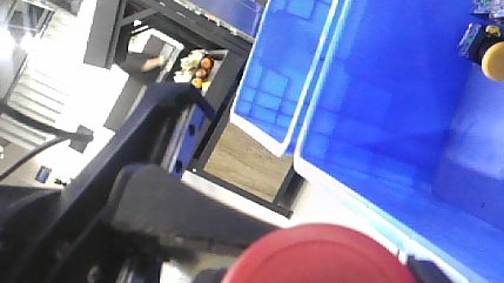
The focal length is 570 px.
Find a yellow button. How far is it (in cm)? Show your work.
Location: (502, 60)
Edge pixels: (502, 41), (502, 80)
Size in pixels = 80 - 41 = 39 px
Physical size: about 3.6 cm
Distance from the camera = focal length * physical size / size in pixels = 570 * 3.6 / 39 = 52.6 cm
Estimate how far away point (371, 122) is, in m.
0.614
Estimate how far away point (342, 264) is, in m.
0.095
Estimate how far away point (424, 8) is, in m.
0.614
